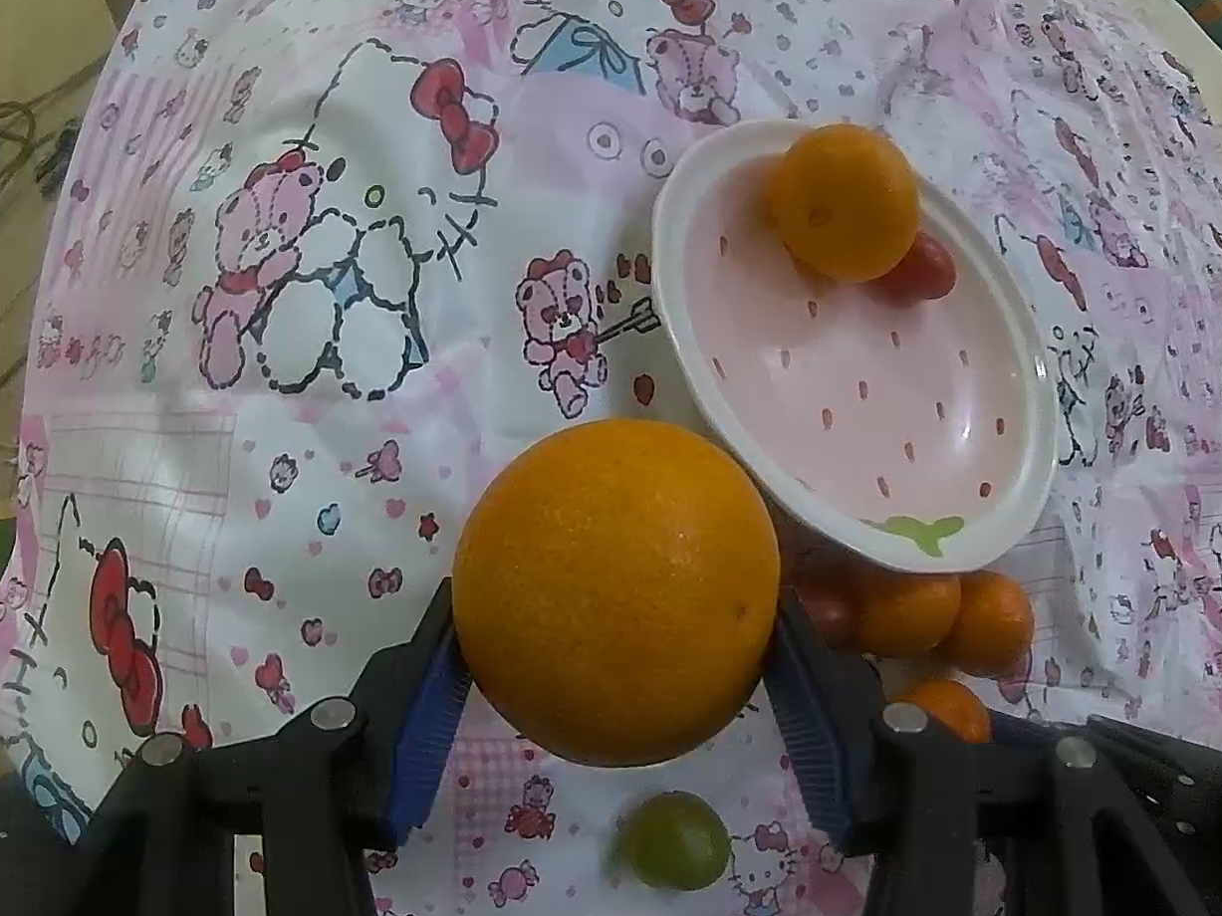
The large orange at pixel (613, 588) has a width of 5.4 cm.
